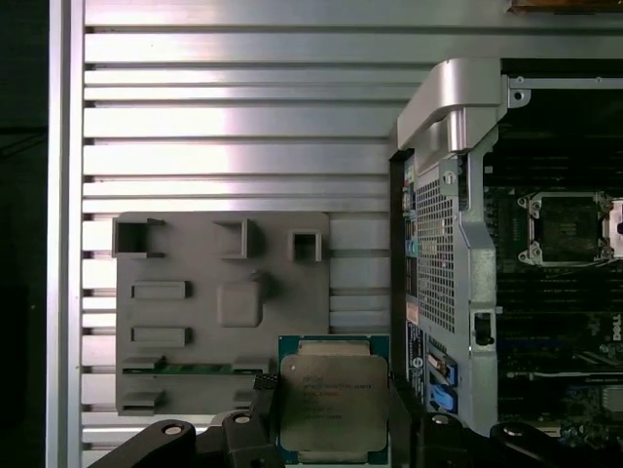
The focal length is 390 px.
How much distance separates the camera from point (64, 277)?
15.86 inches

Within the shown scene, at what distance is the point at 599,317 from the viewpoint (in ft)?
1.267

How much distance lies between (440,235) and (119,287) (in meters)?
0.317

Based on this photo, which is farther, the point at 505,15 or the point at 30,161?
the point at 30,161

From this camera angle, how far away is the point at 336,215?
407 mm

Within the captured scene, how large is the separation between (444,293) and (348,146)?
195 mm

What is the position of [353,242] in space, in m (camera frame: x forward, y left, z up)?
(0.406, -0.046, -0.004)

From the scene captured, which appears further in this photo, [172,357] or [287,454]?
[172,357]

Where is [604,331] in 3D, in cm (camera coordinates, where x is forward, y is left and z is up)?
(38.7, -30.0, -9.4)

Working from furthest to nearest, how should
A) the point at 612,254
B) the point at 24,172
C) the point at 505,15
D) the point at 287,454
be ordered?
the point at 24,172 > the point at 505,15 > the point at 612,254 > the point at 287,454

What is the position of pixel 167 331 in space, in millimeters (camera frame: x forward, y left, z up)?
(385, 142, -94)

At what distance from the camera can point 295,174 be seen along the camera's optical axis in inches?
16.02

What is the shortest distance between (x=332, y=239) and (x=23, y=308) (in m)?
1.248

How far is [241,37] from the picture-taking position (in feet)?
1.343

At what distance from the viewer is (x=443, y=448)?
9.6 cm

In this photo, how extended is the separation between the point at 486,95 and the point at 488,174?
15.6 cm

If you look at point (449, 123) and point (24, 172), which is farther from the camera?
point (24, 172)

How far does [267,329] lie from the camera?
0.397m

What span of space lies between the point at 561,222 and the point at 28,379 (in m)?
1.483

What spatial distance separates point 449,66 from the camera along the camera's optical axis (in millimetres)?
240

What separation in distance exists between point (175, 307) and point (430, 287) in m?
0.251

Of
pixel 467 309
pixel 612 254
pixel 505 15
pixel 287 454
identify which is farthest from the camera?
pixel 505 15

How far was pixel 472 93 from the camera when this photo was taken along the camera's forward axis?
0.237 meters
